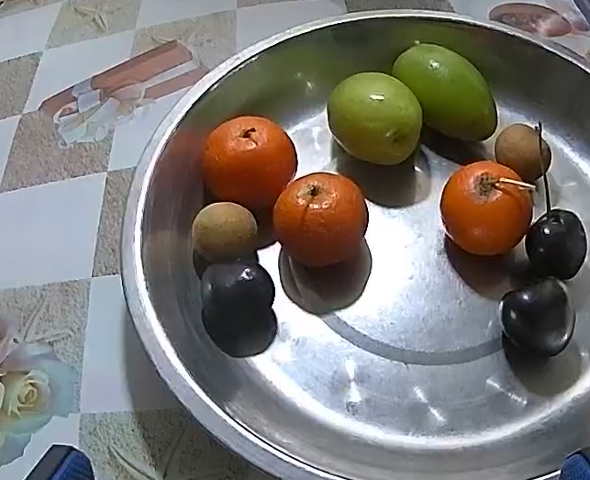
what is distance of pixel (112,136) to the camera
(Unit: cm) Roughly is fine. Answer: 28 centimeters
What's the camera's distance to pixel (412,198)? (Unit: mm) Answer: 240 millimeters
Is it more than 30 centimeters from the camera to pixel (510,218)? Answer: no
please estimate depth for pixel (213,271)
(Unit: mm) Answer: 206 millimeters
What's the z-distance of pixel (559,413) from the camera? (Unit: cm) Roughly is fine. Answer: 18 centimeters
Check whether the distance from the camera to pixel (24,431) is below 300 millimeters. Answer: yes
